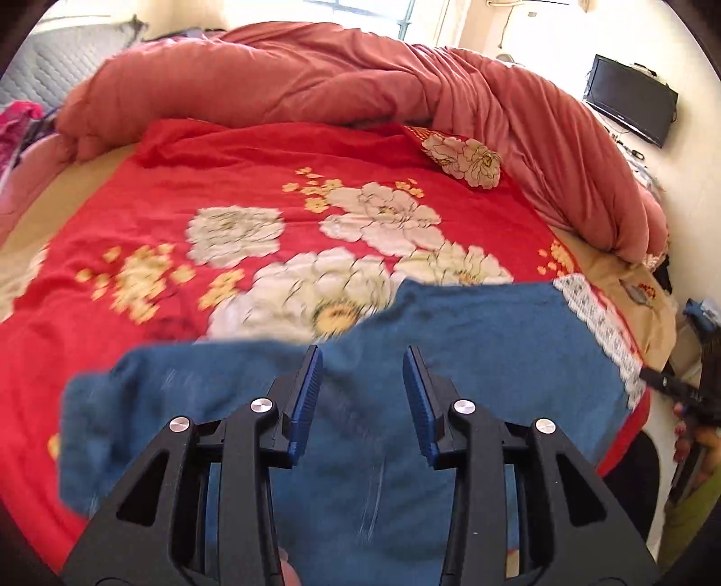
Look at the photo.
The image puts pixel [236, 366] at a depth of 0.144 metres.
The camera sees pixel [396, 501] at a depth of 0.117 metres.
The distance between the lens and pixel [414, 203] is 0.389 metres.
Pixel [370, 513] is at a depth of 0.109 metres.
